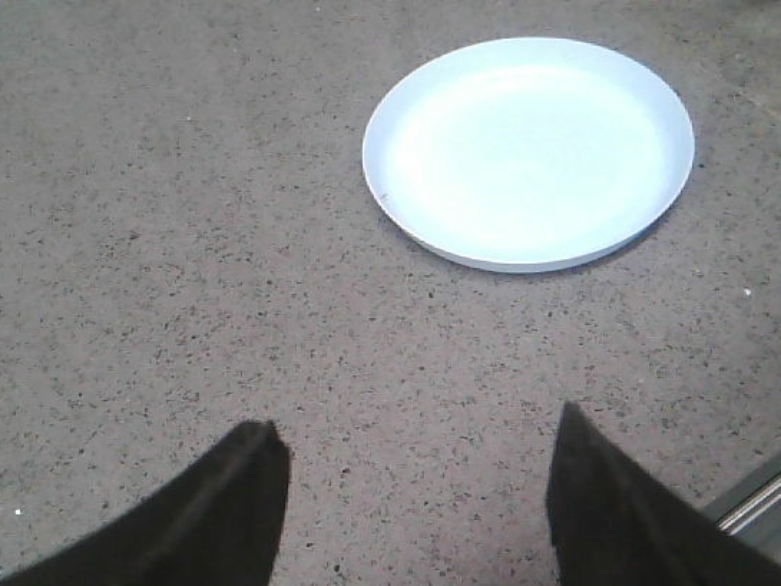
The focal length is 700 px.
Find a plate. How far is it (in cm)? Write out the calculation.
Position in the image: (530, 151)
Opposite edges: (361, 155), (694, 155)
Apparent size = 694 - 361 = 333 px
Actual size ≈ 18.2 cm
Depth = focal length * actual size / apparent size = 700 * 18.2 / 333 = 38.3 cm
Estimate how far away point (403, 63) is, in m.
0.48
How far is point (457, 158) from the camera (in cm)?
41.3
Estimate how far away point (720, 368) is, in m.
0.32
